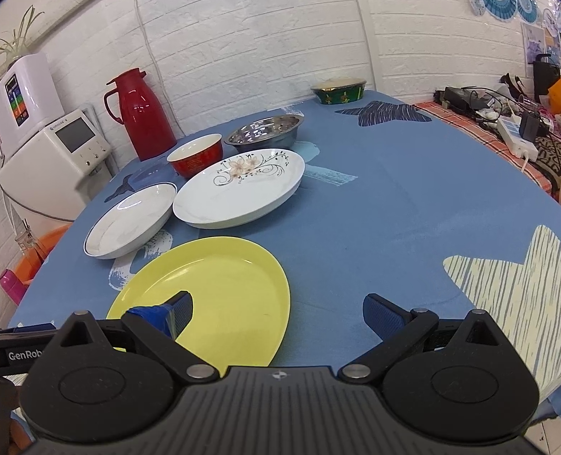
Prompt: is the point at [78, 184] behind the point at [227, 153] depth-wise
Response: yep

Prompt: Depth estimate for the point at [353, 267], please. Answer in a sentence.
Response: The distance from the camera to the point at [353, 267] comes out to 21.8 cm.

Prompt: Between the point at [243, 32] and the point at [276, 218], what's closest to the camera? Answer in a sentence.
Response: In this photo, of the point at [243, 32] and the point at [276, 218], the one closer to the camera is the point at [276, 218].

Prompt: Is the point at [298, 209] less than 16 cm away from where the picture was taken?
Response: nope

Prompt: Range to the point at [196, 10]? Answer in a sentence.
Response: Along the camera's viewing axis, the point at [196, 10] is 58.0 cm out.

